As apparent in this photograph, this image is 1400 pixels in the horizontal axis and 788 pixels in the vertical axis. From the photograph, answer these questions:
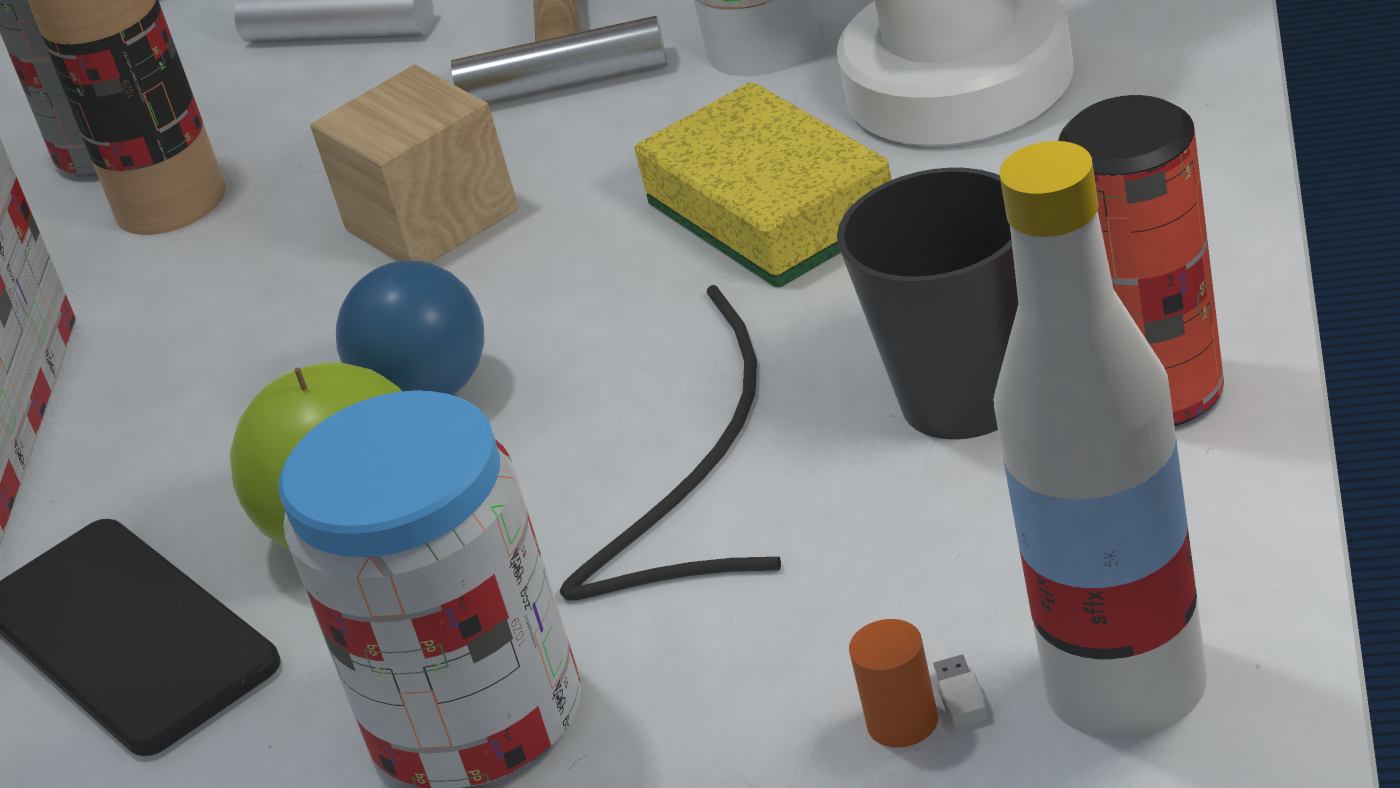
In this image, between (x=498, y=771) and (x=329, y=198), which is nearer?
(x=498, y=771)

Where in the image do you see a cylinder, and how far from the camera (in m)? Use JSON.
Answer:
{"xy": [893, 682], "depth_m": 1.018}

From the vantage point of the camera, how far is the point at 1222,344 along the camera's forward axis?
1187 millimetres

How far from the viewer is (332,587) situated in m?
1.01

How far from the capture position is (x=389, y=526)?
98.8cm

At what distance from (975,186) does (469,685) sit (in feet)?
1.01

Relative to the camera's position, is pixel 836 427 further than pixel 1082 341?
Yes

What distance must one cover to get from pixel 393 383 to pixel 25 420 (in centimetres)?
19.3

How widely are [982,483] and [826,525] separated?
0.217 feet

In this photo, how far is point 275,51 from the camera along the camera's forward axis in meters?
1.57

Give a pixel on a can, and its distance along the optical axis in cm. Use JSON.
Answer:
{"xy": [1157, 236], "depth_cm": 109.0}

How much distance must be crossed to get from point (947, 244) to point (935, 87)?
168 mm

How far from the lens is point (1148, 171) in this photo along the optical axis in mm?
1072

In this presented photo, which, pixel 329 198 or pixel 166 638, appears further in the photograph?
pixel 329 198

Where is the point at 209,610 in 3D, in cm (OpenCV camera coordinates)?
(-20.5, 9.1, 117.2)

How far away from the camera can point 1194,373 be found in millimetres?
1134

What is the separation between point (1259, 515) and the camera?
1.10 metres

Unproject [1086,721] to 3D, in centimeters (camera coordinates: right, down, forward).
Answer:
(14.1, 11.9, 101.9)

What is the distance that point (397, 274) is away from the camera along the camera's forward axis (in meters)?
1.24
